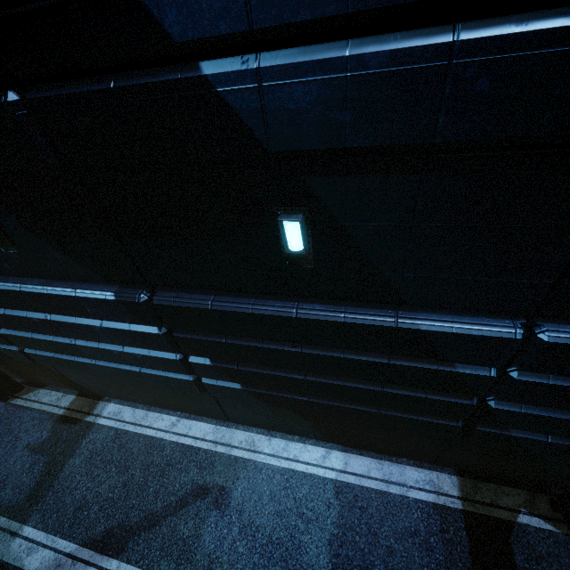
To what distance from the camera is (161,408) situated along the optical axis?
392 inches

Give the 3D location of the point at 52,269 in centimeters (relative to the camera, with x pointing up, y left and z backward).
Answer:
(31, 456, -560)

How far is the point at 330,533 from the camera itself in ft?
22.9

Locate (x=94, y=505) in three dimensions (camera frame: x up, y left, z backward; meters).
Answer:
(-6.21, 5.36, -8.03)

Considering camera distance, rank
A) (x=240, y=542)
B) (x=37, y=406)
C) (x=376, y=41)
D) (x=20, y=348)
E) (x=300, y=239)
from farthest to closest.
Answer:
(x=37, y=406) → (x=20, y=348) → (x=240, y=542) → (x=300, y=239) → (x=376, y=41)

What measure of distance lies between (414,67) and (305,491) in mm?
9075

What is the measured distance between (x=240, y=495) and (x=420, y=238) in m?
8.19

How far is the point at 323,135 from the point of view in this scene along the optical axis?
265 cm

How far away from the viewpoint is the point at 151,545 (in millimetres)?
7227

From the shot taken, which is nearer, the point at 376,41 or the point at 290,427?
the point at 376,41

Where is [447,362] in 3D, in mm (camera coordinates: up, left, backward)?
(-1244, -2595, -4551)

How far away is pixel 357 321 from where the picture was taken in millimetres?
4285

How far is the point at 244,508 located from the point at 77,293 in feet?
22.3

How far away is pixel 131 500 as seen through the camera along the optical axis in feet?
26.3

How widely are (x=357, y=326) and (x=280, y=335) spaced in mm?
1349

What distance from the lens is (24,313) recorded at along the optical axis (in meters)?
6.88

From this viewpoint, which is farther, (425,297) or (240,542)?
(240,542)

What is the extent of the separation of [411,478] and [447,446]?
5.05 feet

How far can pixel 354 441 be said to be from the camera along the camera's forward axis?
7922 millimetres

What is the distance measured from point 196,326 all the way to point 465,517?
310 inches

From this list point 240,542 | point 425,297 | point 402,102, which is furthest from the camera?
point 240,542

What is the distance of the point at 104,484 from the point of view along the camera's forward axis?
8.38m

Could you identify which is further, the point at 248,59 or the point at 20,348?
the point at 20,348
